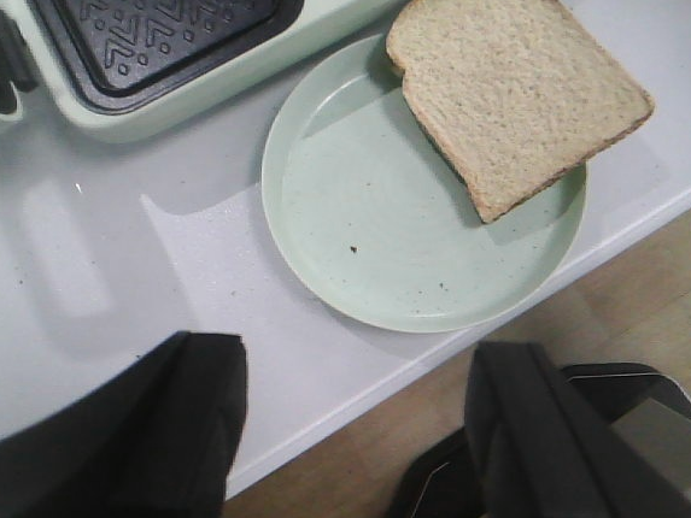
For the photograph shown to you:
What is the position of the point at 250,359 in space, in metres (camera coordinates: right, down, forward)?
(-0.054, 0.057, 0.338)

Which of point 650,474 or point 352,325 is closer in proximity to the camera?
point 650,474

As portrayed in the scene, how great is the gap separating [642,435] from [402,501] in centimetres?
40.8

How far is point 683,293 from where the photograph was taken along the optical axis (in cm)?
106.8

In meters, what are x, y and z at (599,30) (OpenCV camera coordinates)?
(0.163, -0.146, 0.373)

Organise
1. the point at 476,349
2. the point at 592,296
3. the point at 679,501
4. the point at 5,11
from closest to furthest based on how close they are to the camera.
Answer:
the point at 679,501
the point at 476,349
the point at 5,11
the point at 592,296

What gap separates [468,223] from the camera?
0.344 m

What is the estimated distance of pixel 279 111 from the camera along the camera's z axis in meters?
0.373

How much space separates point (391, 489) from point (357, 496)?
5.9cm

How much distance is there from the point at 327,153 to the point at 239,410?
266 millimetres

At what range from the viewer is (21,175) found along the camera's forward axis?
375 millimetres

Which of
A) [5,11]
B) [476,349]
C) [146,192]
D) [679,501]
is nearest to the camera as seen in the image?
[679,501]

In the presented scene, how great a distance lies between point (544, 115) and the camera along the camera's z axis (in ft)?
1.073

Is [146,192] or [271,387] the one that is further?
[146,192]

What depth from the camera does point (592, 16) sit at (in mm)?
375

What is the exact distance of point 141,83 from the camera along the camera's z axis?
1.041 feet

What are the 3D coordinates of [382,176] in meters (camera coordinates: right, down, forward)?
(0.023, -0.050, 0.354)

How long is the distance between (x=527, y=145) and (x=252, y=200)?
0.538 feet

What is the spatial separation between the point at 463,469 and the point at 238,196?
731 millimetres

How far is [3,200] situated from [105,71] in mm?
115

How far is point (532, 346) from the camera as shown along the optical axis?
4.27 inches

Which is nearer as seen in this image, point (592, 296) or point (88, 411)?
point (88, 411)

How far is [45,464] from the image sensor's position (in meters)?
0.072
